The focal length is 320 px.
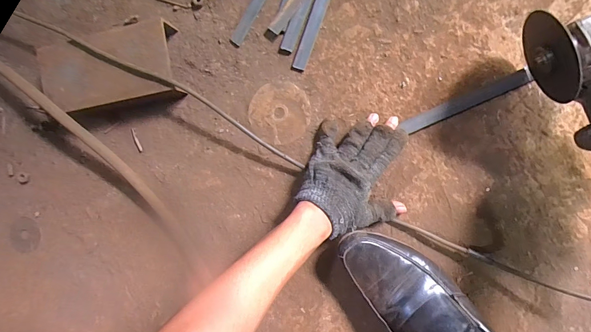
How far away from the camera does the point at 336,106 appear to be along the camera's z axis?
0.459 metres

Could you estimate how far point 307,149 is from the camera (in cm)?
46.9

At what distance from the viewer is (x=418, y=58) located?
1.436ft

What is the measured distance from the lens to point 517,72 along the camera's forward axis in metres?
0.416

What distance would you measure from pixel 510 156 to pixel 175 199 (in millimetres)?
490

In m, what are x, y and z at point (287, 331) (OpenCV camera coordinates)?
(-0.012, 0.250, 0.486)

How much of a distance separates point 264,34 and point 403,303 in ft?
1.350

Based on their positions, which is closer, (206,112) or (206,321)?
(206,321)

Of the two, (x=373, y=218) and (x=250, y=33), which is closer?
(x=373, y=218)

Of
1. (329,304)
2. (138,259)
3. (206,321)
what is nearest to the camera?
(206,321)

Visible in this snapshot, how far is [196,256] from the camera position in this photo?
1.676 feet

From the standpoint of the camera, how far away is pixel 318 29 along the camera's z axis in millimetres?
455

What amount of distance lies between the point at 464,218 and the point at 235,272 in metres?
0.313

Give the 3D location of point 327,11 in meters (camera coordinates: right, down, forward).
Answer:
(0.044, -0.218, 0.453)

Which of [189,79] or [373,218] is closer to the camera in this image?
[373,218]

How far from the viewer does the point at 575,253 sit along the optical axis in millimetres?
418

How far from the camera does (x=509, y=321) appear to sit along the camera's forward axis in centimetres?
43.5

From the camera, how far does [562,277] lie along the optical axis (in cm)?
42.2

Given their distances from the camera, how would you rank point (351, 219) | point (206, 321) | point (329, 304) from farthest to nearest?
point (329, 304), point (351, 219), point (206, 321)

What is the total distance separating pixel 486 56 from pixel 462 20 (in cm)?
5.7

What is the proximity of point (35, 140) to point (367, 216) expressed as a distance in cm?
60.9

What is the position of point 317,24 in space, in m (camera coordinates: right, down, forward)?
(0.031, -0.200, 0.456)

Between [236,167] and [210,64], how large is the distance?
0.535 feet
